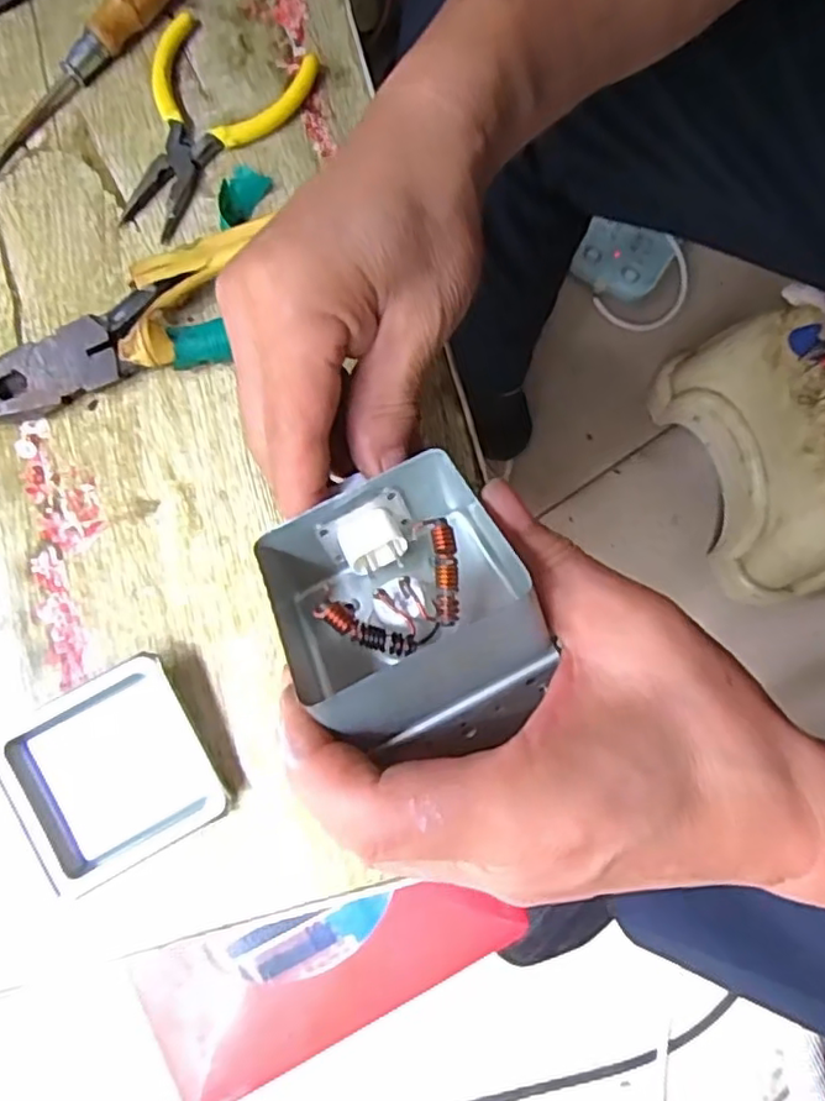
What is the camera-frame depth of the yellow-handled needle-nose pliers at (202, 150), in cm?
35.3
